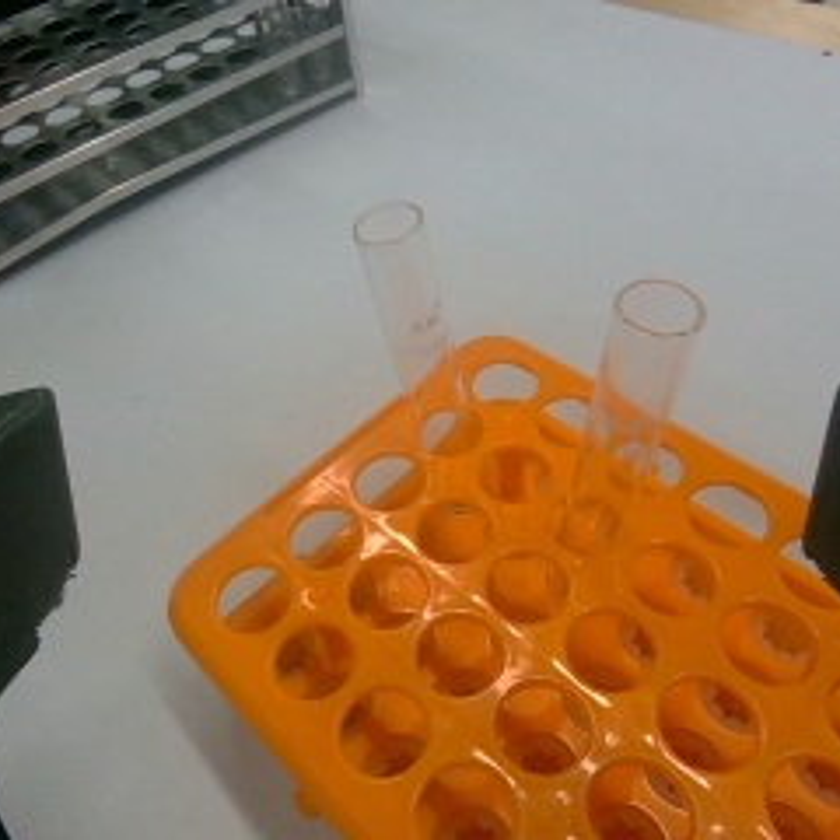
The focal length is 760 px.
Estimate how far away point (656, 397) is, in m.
0.137
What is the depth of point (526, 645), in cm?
16.1
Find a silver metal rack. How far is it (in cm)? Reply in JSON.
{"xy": [22, 127], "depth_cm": 35.9}
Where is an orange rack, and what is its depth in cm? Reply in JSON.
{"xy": [495, 687], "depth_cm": 15.6}
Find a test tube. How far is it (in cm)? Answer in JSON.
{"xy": [656, 309], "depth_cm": 12.6}
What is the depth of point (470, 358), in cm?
22.0
